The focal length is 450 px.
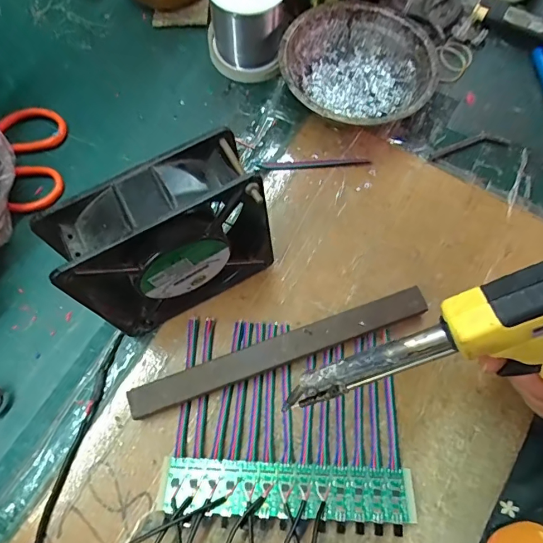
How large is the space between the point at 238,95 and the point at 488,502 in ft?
1.229

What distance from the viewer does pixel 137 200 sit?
231mm

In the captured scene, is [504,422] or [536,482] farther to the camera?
[504,422]

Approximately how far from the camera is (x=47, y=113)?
386 millimetres

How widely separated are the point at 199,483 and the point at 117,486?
55 mm

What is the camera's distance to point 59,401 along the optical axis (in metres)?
0.315

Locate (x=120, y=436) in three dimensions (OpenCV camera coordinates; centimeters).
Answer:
(-10.3, 11.4, 30.3)

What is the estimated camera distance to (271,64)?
0.405 meters

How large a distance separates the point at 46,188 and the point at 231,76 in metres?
0.191

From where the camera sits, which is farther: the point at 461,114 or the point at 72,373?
the point at 461,114

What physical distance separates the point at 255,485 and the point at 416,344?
0.144 meters

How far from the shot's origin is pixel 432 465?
0.301 m

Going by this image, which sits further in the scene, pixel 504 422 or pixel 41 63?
pixel 41 63

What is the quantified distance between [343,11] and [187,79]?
0.149 meters

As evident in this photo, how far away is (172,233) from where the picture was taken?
0.834ft

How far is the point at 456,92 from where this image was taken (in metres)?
0.415

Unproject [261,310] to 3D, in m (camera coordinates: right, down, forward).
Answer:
(-0.008, 0.030, 0.335)

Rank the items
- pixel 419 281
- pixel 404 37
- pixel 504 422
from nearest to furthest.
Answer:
pixel 504 422, pixel 419 281, pixel 404 37

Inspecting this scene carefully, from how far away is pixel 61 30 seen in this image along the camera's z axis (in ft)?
1.402

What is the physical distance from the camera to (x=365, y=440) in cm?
30.6

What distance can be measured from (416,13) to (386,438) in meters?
0.375

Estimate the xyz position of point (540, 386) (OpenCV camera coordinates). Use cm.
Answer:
(16.1, 6.9, 26.7)

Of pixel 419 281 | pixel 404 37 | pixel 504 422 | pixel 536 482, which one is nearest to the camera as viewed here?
pixel 536 482
